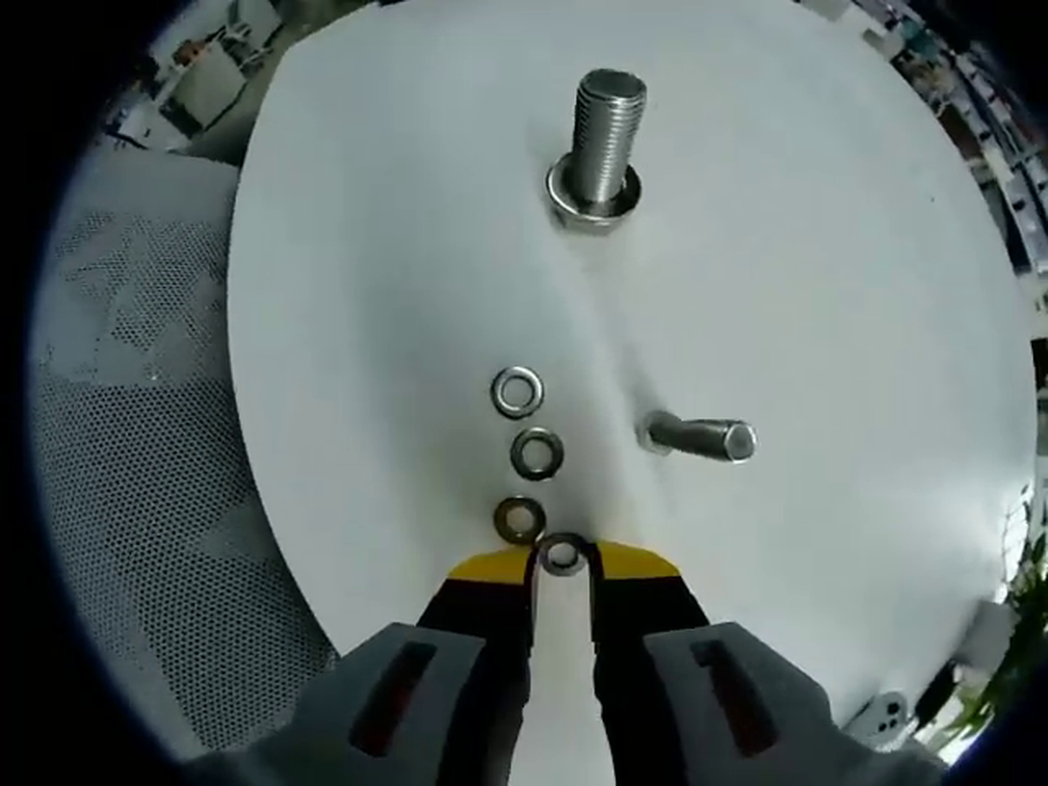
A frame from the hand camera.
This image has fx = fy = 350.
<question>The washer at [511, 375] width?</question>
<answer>19 mm</answer>
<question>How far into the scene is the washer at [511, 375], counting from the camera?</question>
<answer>128 mm</answer>
